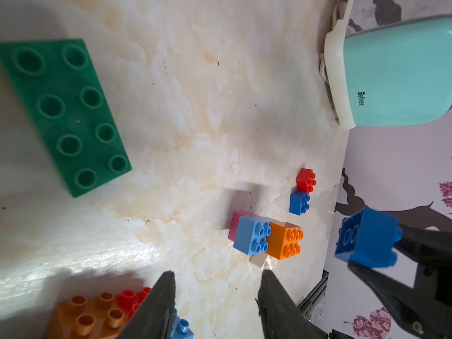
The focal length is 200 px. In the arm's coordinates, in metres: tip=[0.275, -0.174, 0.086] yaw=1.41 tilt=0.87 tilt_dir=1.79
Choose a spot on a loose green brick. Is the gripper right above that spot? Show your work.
Loose green brick: pixel (61, 114)
Spot straight below the gripper: (140, 233)
Offset right in the picture ≈ -0.041 m
Offset up in the picture ≈ 0.074 m
Picture right, in the arm's axes = (cos(yaw), sin(yaw)) = (cos(1.41), sin(1.41)) = (0.160, 0.987)
Picture up, in the arm's axes = (-sin(yaw), cos(yaw)) = (-0.987, 0.160)
Move = offset right × picture right + offset up × picture up = -0.041 × (0.160, 0.987) + 0.074 × (-0.987, 0.160) = (-0.080, -0.029) m
Goal = tip + move = (0.275, -0.174) + (-0.080, -0.029) = (0.195, -0.203) m
Length of the move = √((-0.080)² + (-0.029)²) = 0.085 m
Lined up (within 0.02 m)? 0.085 ≥ 0.02, so no
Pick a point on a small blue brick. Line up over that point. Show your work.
Small blue brick: pixel (300, 201)
Spot straight below the gripper: (140, 233)
Offset right in the picture ≈ 0.273 m
Offset up in the picture ≈ -0.043 m, after correcting for the viewing angle (in raw pixels, the point is above the landing spot)
Picture right, in the arm's axes = (cos(yaw), sin(yaw)) = (cos(1.41), sin(1.41)) = (0.160, 0.987)
Picture up, in the arm's axes = (-sin(yaw), cos(yaw)) = (-0.987, 0.160)
Move = offset right × picture right + offset up × picture up = 0.273 × (0.160, 0.987) + (-0.043) × (-0.987, 0.160) = (0.086, 0.263) m
Goal = tip + move = (0.275, -0.174) + (0.086, 0.263) = (0.361, 0.089) m
Length of the move = √(0.086² + 0.263²) = 0.277 m
Already lined up (within 0.02 m)? 0.277 ≥ 0.02, so no
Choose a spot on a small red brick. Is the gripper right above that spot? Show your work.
Small red brick: pixel (306, 180)
Spot straight below the gripper: (140, 233)
Offset right in the picture ≈ 0.294 m
Offset up in the picture ≈ -0.011 m, after correcting for the viewing angle (in raw pixels, the point is above the landing spot)
Picture right, in the arm's axes = (cos(yaw), sin(yaw)) = (cos(1.41), sin(1.41)) = (0.160, 0.987)
Picture up, in the arm's axes = (-sin(yaw), cos(yaw)) = (-0.987, 0.160)
Move = offset right × picture right + offset up × picture up = 0.294 × (0.160, 0.987) + (-0.011) × (-0.987, 0.160) = (0.058, 0.288) m
Goal = tip + move = (0.275, -0.174) + (0.058, 0.288) = (0.333, 0.114) m
Length of the move = √(0.058² + 0.288²) = 0.294 m
Lined up (within 0.02 m)? 0.294 ≥ 0.02, so no
